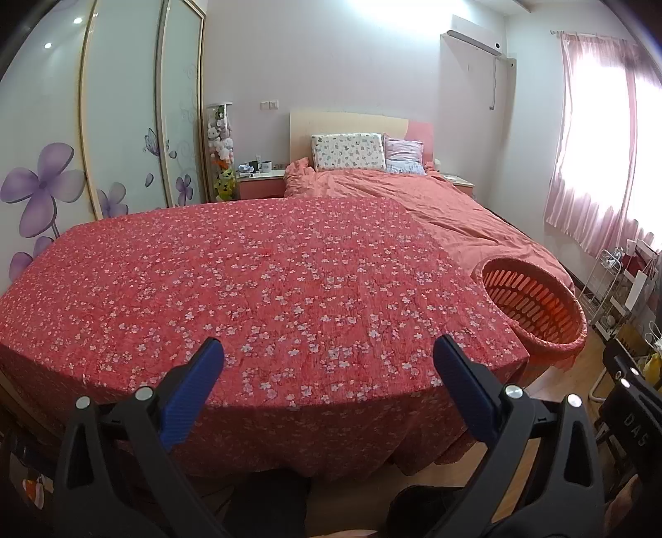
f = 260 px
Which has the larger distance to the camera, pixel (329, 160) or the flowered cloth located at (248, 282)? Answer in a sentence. Pixel (329, 160) is farther.
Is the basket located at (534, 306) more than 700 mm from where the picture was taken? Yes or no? No
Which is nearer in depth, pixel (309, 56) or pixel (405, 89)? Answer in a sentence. Pixel (309, 56) is nearer.
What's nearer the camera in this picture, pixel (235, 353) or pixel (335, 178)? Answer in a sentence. Pixel (235, 353) is closer.
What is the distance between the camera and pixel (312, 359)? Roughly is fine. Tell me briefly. About 239 mm.
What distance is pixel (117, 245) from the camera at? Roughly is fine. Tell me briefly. Maybe 424 mm.
